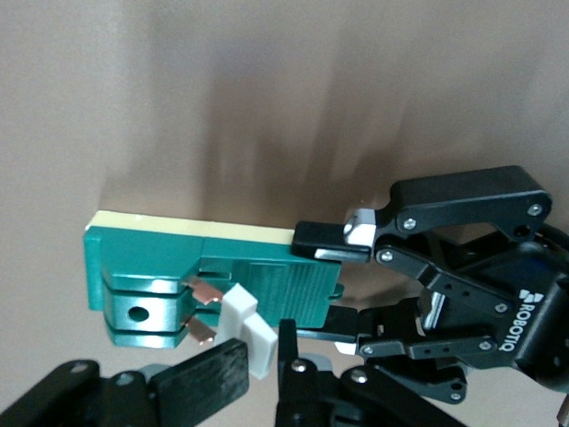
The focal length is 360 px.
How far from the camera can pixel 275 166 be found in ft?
0.573

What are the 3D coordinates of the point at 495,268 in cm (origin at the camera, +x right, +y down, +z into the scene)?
(9.3, 2.4, 15.6)

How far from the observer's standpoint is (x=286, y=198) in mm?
184

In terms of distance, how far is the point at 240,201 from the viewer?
181 mm

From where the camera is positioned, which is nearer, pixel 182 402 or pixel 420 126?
pixel 182 402

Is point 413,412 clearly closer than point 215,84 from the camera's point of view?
Yes

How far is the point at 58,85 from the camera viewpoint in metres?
0.147

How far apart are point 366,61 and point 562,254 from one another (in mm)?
118

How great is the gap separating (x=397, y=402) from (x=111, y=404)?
80 millimetres

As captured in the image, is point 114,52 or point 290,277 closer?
point 114,52

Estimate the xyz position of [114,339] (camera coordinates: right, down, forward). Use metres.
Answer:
(-0.074, 0.055, 0.154)

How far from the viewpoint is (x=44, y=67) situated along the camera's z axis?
0.471 feet

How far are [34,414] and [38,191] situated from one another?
110 millimetres

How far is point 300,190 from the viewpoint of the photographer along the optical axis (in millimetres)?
182

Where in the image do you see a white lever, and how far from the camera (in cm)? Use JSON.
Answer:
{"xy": [248, 329], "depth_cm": 13.9}

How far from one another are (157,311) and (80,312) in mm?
83

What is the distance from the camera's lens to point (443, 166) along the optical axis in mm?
185

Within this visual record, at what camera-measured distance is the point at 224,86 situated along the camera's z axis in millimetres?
155
